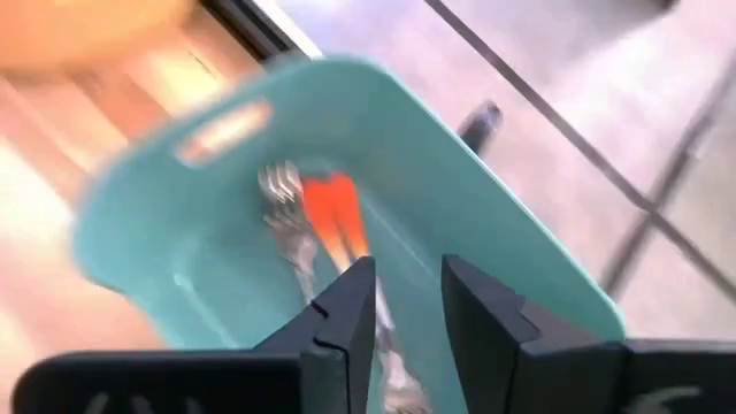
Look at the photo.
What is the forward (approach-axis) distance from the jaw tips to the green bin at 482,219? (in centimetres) 8.0cm ahead.
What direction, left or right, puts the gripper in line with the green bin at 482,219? The answer is right.
